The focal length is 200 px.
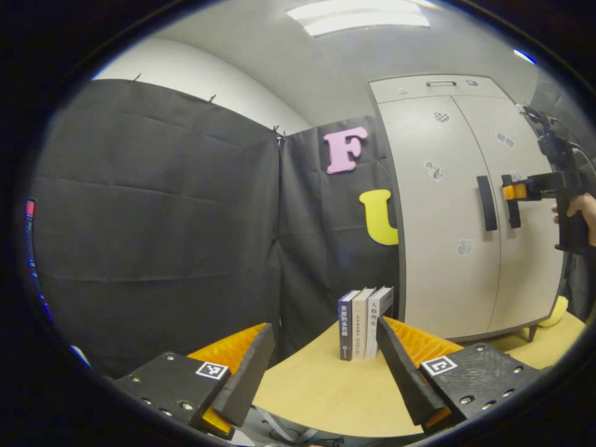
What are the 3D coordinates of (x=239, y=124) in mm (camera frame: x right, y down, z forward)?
(-387, -703, 1073)

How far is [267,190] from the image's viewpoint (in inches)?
48.51

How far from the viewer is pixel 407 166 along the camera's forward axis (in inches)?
17.78

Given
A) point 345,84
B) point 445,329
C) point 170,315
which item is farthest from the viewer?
point 345,84

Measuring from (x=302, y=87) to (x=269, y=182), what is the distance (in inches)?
71.53

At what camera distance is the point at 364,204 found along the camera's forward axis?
106.7 cm

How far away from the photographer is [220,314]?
2.660ft

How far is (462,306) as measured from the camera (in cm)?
33.5

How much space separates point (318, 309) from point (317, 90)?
2733 mm

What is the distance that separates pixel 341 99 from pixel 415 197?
2.560 metres

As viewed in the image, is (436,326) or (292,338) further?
(292,338)

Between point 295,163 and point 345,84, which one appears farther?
point 345,84

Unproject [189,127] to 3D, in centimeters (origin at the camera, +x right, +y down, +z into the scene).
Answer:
(-55.5, -53.7, 77.5)

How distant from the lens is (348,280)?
3.530ft

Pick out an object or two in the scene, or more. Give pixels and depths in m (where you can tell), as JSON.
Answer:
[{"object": "cabinet", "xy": [470, 205], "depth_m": 0.349}, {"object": "table", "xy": [321, 391]}]

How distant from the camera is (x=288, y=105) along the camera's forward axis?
2322 millimetres

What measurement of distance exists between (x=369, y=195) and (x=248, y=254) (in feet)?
2.500

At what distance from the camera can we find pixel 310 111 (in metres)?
2.514
